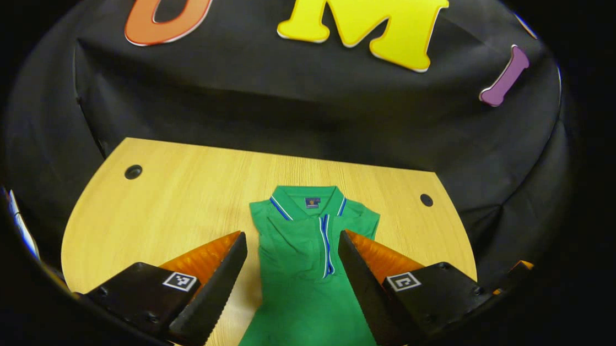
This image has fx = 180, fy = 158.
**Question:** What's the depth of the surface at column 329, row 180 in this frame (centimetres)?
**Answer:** Approximately 46.1 cm.

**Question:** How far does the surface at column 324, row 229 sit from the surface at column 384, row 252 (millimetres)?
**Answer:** It's about 241 mm.

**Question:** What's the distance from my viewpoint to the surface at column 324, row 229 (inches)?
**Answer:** Roughly 13.3 in.

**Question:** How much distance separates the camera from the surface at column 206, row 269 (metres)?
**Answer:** Depth: 0.076 m.

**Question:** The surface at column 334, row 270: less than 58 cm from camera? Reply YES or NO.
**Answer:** YES

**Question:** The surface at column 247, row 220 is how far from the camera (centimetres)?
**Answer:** It's 33.1 cm away.

